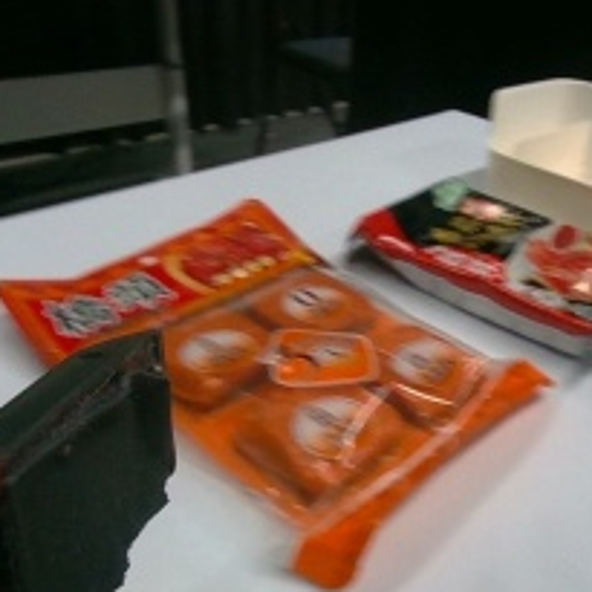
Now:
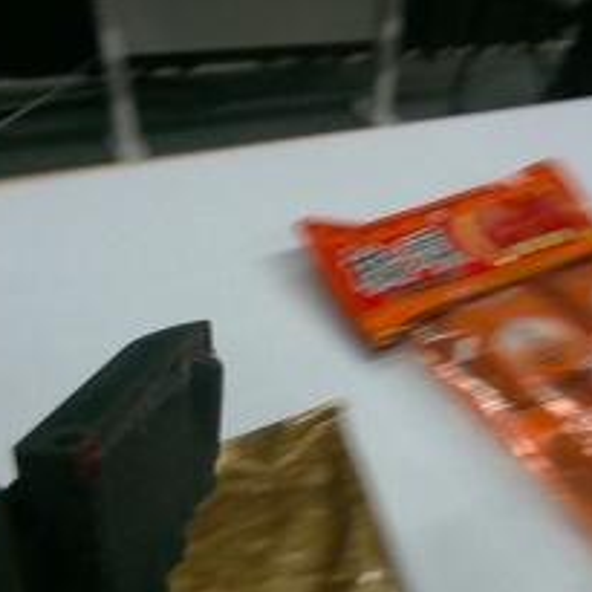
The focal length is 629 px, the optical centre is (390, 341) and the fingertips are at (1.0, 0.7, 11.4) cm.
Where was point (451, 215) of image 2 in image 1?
[159, 258]
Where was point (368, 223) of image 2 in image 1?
[75, 277]
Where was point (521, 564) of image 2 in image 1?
[197, 538]
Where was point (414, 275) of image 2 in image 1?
[119, 315]
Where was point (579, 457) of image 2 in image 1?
[253, 437]
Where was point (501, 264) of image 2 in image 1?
[207, 292]
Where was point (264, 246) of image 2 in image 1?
out of view
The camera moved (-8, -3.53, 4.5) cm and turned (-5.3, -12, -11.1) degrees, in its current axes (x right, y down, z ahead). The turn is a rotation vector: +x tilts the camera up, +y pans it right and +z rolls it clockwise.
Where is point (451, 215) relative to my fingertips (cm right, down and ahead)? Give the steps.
Match in image 1: (159, 258)
Lens distortion: small
Without the rotation = (159, 258) rotated by (5.3, 12, 11.1) degrees = (321, 174)
Disparity in x = 321 - 451 = -130 px
Pixels from centre = 321 - 390 = -69 px
Depth = (focal length * move right - pixels from centre * move ahead) / disparity = (629 * (-8) - (-69) * 4.5) / (-130) = (-5032 - (-310.5)) / (-130) = -4721.5 / (-130) = 36.3 cm
Right of the camera = (x - centre x) * depth / focal length = (451 - 390) * 36.3 / 629 = 3.5 cm
Down from the camera = (y - centre y) * depth / focal length = (215 - 341) * 36.3 / 629 = -7.3 cm
Offset = (right, down, depth) - fingertips = (3.5, -7.3, 36.3) - (1.0, 0.7, 11.4) = (2.5, -8.0, 24.9) cm
Would the fingertips close on that exact spot? no
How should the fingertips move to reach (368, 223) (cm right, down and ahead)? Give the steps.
Match in image 1: (75, 277)
Lens distortion: small
Without the rotation = (75, 277) rotated by (5.3, 12, 11.1) degrees = (244, 181)
Disparity in x = 244 - 368 = -124 px
Pixels from centre = 244 - 390 = -146 px
Depth = (focal length * move right - pixels from centre * move ahead) / disparity = (629 * (-8) - (-146) * 4.5) / (-124) = (-5032 - (-657)) / (-124) = -4375 / (-124) = 35.3 cm
Right of the camera = (x - centre x) * depth / focal length = (368 - 390) * 35.3 / 629 = -1.2 cm
Down from the camera = (y - centre y) * depth / focal length = (223 - 341) * 35.3 / 629 = -6.6 cm
Offset = (right, down, depth) - fingertips = (-1.2, -6.6, 35.3) - (1.0, 0.7, 11.4) = (-2.2, -7.3, 23.9) cm
Would the fingertips close on that exact spot? no
